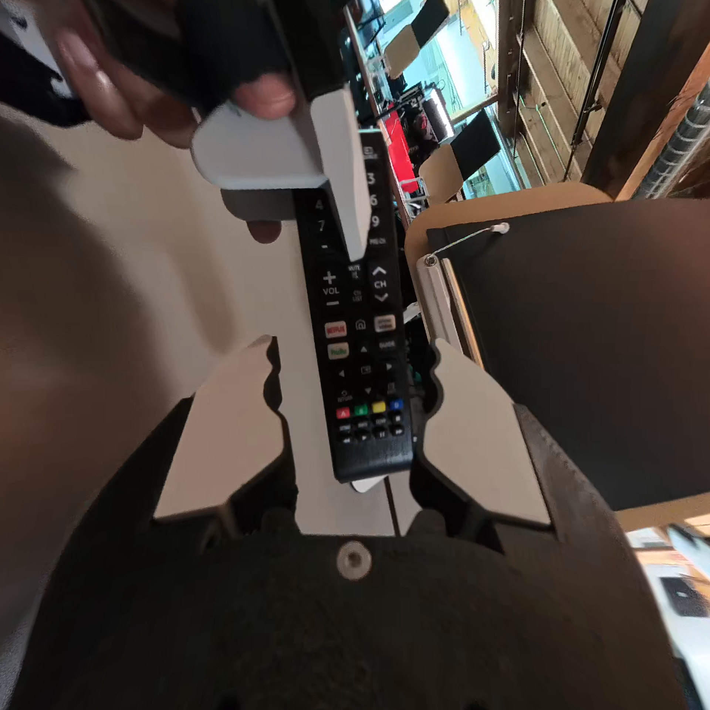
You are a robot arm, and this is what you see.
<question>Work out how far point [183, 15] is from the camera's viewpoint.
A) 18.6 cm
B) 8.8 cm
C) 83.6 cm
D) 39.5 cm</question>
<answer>B</answer>
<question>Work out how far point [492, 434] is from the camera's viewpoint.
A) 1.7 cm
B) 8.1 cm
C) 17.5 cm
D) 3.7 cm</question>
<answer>B</answer>
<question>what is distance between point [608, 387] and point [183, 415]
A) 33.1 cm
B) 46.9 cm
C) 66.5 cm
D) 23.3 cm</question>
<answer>A</answer>
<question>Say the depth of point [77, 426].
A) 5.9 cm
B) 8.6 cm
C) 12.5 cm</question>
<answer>C</answer>
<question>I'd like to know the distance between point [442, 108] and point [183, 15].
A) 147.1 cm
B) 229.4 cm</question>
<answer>B</answer>
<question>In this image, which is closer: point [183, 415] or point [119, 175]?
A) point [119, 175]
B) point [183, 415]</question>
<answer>B</answer>
